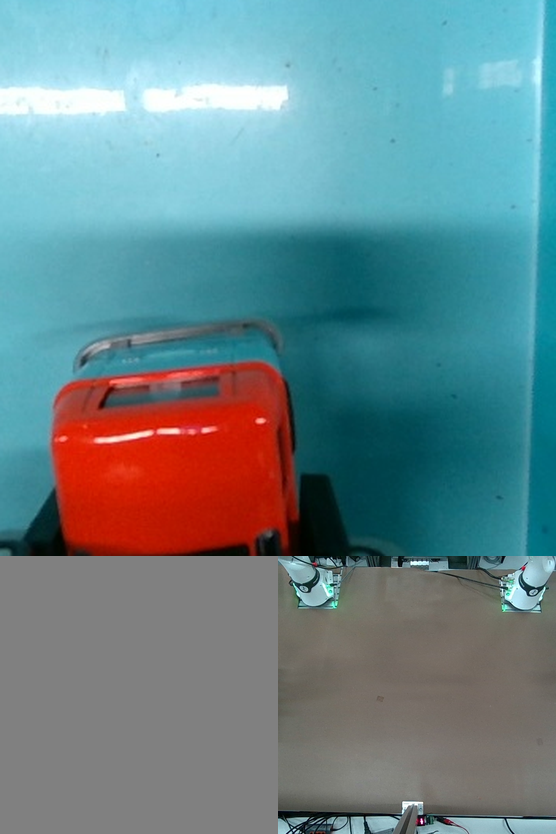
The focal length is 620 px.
which of the bus at (175, 495) and the box at (159, 185) does the camera see from farther away
Tell me briefly.
Answer:
Probably the box.
What's the depth of the point at (182, 184) in this frame? Roughly is fine. Tell me briefly.
Answer:
18 cm from the camera.
How distant is the bus at (175, 495) from the point at (18, 504)? Roughly is fine. Tell me briefly.
Answer:
It comes to 10 cm.
